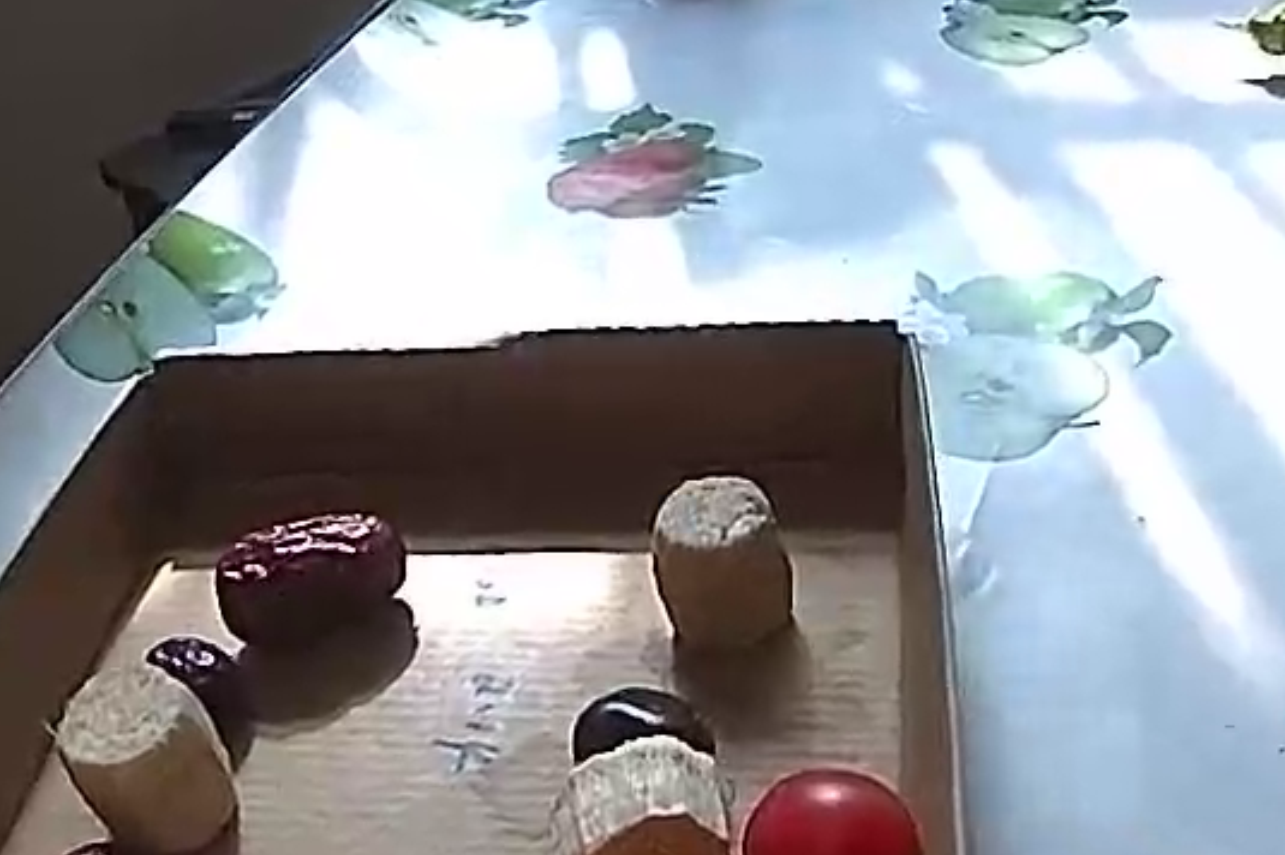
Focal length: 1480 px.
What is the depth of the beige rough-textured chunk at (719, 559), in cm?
31.3
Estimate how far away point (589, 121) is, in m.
0.554
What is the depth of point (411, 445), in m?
0.374
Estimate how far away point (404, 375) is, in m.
0.367
